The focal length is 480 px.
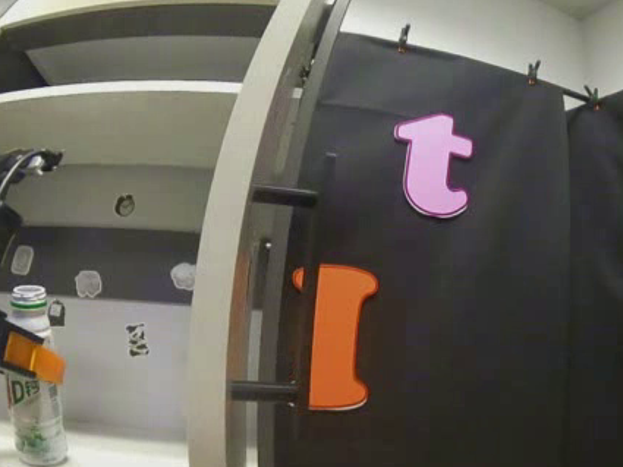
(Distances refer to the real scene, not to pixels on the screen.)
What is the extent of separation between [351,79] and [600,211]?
74.3 cm

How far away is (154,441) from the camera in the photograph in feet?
1.980

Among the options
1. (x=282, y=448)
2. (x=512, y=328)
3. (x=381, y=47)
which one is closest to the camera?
(x=282, y=448)

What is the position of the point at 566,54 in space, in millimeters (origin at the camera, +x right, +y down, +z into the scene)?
(1005, -968, 1736)

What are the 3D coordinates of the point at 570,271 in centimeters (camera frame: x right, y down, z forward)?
(66.3, 9.1, 107.9)

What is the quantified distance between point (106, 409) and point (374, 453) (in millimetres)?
546

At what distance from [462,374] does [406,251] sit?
333 millimetres

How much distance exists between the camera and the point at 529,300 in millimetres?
1024

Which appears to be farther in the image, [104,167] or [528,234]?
[528,234]

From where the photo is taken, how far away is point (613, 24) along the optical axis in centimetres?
163.1

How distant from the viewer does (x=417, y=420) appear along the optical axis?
89.5 cm

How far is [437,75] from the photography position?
1.157 m

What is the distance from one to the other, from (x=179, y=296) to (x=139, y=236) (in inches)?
5.31

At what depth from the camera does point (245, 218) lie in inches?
7.34

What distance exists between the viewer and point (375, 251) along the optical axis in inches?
38.63

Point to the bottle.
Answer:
[35,407]

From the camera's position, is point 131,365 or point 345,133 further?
point 345,133

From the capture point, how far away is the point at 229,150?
188 millimetres
